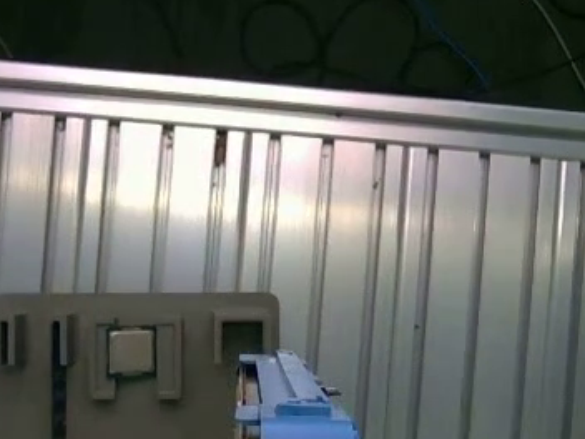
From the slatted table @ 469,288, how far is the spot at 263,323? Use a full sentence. Between the slatted table @ 469,288 and the spot at 263,323, the distance is 16.5 cm.
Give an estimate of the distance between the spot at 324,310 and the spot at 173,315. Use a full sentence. The segment joining the spot at 324,310 and the spot at 173,315 has a length of 11.3 cm.
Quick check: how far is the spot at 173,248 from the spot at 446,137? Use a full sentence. Between the spot at 173,248 and the spot at 446,137, the distance is 22.2 cm.
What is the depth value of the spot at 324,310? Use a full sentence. In this image, the depth of the spot at 324,310 is roughly 49.4 cm.
